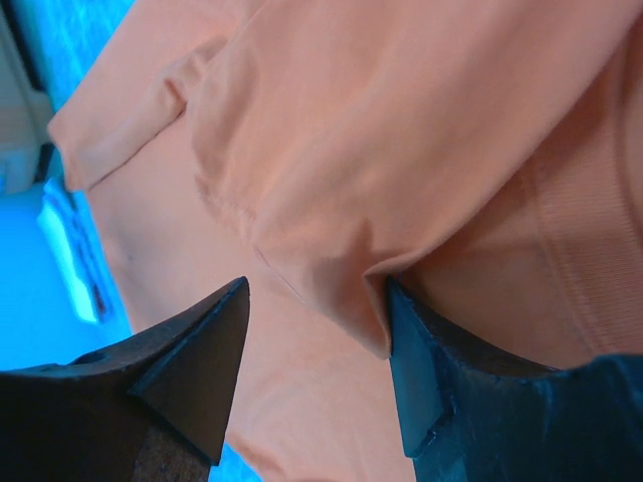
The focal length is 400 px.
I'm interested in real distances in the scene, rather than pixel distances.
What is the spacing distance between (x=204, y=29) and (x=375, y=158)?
0.134 metres

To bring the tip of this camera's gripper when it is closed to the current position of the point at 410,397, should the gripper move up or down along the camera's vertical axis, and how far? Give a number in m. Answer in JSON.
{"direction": "down", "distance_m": 0.023}

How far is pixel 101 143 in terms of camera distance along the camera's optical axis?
0.358 m

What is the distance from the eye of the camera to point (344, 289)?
146 mm

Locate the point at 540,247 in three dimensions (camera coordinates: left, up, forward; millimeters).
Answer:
(-59, -2, 110)

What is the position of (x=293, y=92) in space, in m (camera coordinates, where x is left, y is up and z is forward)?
(0.015, 0.061, 0.163)

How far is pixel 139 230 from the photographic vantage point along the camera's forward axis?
1.252ft

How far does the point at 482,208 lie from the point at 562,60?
0.143 ft

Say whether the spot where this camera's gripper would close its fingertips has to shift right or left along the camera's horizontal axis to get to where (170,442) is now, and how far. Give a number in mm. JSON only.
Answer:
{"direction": "left", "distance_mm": 27}

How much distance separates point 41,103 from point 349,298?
536 mm

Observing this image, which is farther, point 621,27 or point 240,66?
point 240,66

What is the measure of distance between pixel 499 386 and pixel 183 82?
0.204 m

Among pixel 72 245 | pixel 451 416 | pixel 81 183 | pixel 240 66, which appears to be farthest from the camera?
pixel 72 245

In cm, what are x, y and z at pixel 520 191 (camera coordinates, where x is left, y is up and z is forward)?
(-5.3, 1.3, 11.0)

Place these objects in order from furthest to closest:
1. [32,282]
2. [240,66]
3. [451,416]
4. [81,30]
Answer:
1. [32,282]
2. [81,30]
3. [240,66]
4. [451,416]

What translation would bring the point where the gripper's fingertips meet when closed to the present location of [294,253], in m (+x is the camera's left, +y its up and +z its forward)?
(0.008, 0.013, 0.004)

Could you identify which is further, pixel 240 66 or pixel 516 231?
pixel 240 66

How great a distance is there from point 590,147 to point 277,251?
110 mm

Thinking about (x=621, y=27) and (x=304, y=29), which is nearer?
(x=621, y=27)

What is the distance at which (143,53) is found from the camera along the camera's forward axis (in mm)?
259

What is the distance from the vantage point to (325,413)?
8.87 inches

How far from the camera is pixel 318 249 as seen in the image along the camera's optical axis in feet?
0.480

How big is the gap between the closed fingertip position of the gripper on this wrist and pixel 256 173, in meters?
0.079

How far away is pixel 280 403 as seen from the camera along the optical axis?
0.867 feet

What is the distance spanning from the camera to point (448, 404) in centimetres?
6.9

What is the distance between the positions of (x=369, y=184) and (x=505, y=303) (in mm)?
58

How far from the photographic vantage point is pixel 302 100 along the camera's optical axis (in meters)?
0.160
